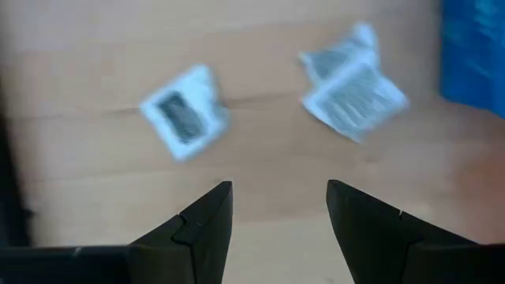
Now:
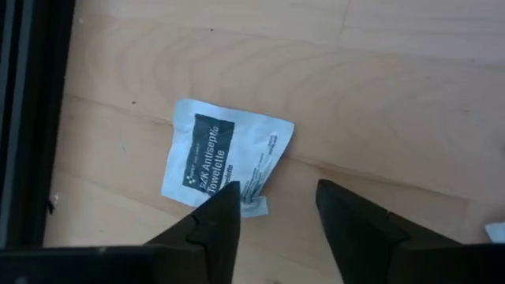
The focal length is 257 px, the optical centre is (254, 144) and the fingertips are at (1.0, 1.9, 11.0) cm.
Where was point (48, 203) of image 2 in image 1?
[24, 211]
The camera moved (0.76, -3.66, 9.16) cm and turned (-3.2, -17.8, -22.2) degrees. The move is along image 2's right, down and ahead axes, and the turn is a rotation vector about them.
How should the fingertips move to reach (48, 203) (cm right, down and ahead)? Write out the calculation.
Same point in image 1: (24, 211)
Lens distortion: small
Without the rotation = (24, 211) rotated by (3.2, 17.8, 22.2) degrees = (135, 125)
Disparity in x = 135 - 48 = 87 px
Pixels from centre = 135 - 254 = -119 px
Depth = (focal length × move right - pixels from centre × move ahead) / disparity = (257 × 0.76 - (-119) × 9.16) / 87 = (195.32 - (-1090.04)) / 87 = 1285.36 / 87 = 14.8 cm
Right of the camera ≈ -12.1 cm
Down from the camera ≈ 3.4 cm
From the fingertips = (right, down, depth) - fingertips = (-12.1, 3.4, 14.8) - (1.0, 1.9, 11.0) = (-13.1, 1.5, 3.8) cm
Between the fingers? no
